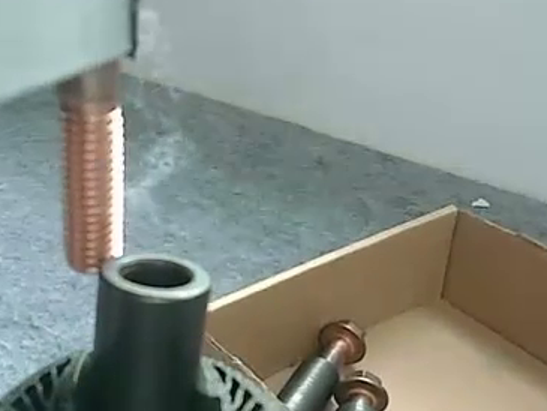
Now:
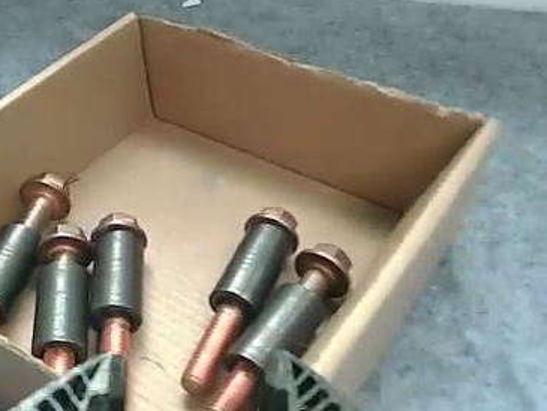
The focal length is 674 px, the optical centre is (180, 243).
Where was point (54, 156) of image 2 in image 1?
[356, 309]
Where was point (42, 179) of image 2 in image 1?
[346, 325]
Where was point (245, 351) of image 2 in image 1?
out of view
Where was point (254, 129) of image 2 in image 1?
out of view
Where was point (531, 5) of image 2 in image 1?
out of view
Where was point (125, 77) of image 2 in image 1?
[429, 256]
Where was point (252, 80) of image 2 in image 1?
out of view
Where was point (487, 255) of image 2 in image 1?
out of view
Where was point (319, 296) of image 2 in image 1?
out of view
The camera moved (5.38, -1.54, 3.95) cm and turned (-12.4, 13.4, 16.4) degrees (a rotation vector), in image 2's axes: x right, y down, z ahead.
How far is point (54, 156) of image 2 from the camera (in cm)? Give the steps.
Match in image 1: (356, 309)
Lens distortion: small
Without the rotation = (356, 309) rotated by (12.4, -13.4, -16.4) degrees = (187, 135)
Disparity in x = 187 − 54 = 133 px
Pixels from centre = 187 − 180 = 7 px
Depth = (focal length × move right − pixels from centre × move ahead) / disparity = (674 × 5.38 − 7 × 3.95) / 133 = (3626.12 − 27.65) / 133 = 3598.47 / 133 = 27.1 cm
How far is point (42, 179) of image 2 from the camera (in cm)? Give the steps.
Match in image 1: (346, 325)
Lens distortion: small
Without the rotation = (346, 325) rotated by (12.4, -13.4, -16.4) degrees = (182, 153)
Disparity in x = 182 − 42 = 140 px
Pixels from centre = 182 − 180 = 2 px
Depth = (focal length × move right − pixels from centre × move ahead) / disparity = (674 × 5.38 − 2 × 3.95) / 140 = (3626.12 − 7.9) / 140 = 3618.22 / 140 = 25.8 cm
